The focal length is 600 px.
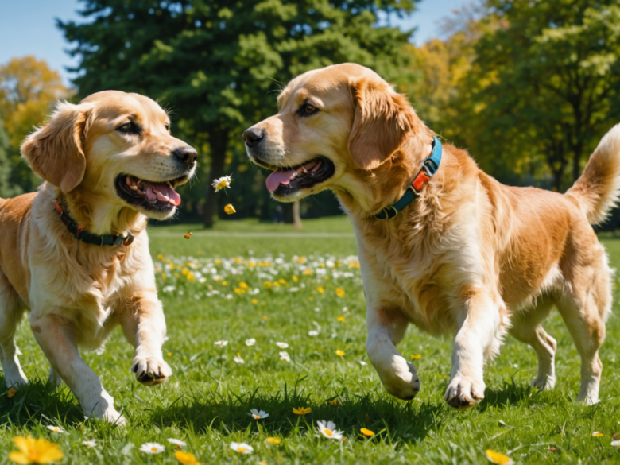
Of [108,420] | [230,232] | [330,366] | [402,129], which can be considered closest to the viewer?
[108,420]

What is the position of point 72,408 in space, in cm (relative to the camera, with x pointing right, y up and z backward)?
(-131, -97, -323)

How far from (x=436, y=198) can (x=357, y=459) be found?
1.70 m

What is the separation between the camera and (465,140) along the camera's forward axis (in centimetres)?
3424

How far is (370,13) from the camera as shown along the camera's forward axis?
27.9 metres

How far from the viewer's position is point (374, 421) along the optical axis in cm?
310

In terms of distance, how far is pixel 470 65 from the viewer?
3751cm

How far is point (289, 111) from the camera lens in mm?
3865

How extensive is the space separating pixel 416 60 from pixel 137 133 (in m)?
28.9

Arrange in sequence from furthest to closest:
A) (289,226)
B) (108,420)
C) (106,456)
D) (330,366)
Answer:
(289,226) → (330,366) → (108,420) → (106,456)

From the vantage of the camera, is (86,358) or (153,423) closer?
(153,423)

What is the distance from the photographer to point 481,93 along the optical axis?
31685 millimetres

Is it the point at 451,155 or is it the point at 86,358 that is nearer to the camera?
the point at 451,155

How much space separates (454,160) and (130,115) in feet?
6.94

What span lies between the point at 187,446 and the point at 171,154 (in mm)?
1858

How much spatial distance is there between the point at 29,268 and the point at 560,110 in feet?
106

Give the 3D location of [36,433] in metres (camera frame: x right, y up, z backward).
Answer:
(-1.30, -0.96, -2.76)

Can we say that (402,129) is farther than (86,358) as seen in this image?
No

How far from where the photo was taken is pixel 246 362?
4.54m

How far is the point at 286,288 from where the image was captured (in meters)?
7.49

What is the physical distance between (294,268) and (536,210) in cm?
507

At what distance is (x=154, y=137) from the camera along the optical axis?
3881 mm

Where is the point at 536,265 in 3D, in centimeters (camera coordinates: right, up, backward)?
(153, -22, -415)
